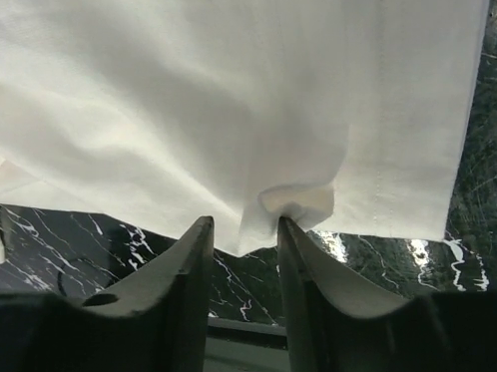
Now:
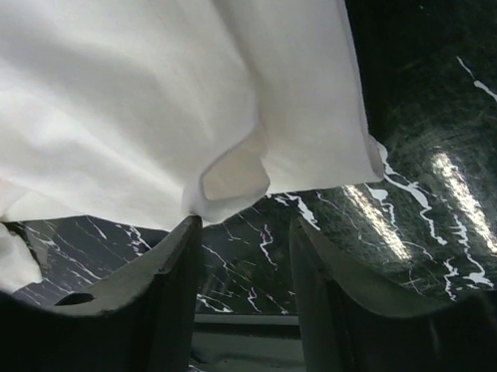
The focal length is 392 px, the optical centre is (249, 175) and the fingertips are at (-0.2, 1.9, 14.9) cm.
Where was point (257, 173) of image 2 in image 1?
[318, 213]
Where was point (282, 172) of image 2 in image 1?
[346, 216]
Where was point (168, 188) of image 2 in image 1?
[228, 211]
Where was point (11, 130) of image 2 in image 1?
[57, 129]
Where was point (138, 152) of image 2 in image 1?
[206, 174]
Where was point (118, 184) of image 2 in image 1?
[173, 200]
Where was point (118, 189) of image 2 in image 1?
[172, 206]
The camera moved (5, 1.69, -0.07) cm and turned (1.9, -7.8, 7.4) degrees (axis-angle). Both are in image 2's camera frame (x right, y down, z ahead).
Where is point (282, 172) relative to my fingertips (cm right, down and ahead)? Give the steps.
In image 1: (346, 216)
Lens distortion: small
Without the rotation = (346, 216) rotated by (-1.9, 7.8, -7.4) degrees = (411, 214)
Shift in x = 411 - 282 = 129 px
Pixels from centre = 411 - 249 = 162 px
Depth = (focal length * move right - pixels from centre * move ahead) / shift = (392 * 5 - 162 * (-0.07)) / 129 = (1960 - (-11.34)) / 129 = 1971.34 / 129 = 15.3 cm
Right of the camera = (x - centre x) * depth / focal length = (282 - 249) * 15.3 / 392 = 1.3 cm
Down from the camera = (y - centre y) * depth / focal length = (172 - 175) * 15.3 / 392 = -0.1 cm
From the fingertips = (right, down, depth) - fingertips = (1.3, -0.1, 15.3) - (-0.2, 1.9, 14.9) = (1.5, -2.0, 0.4) cm
Between the fingers? no
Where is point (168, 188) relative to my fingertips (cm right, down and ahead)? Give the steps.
In image 1: (228, 211)
Lens distortion: small
Without the rotation = (228, 211) rotated by (-1.9, 7.8, -7.4) degrees = (287, 223)
Shift in x = 287 - 168 = 119 px
Pixels from centre = 287 - 249 = 38 px
Depth = (focal length * move right - pixels from centre * move ahead) / shift = (392 * 5 - 38 * (-0.07)) / 119 = (1960 - (-2.66)) / 119 = 1962.66 / 119 = 16.5 cm
Right of the camera = (x - centre x) * depth / focal length = (168 - 249) * 16.5 / 392 = -3.4 cm
Down from the camera = (y - centre y) * depth / focal length = (188 - 175) * 16.5 / 392 = 0.5 cm
From the fingertips = (right, down, depth) - fingertips = (-3.4, 0.5, 16.5) - (-0.2, 1.9, 14.9) = (-3.2, -1.4, 1.6) cm
Between the fingers? no
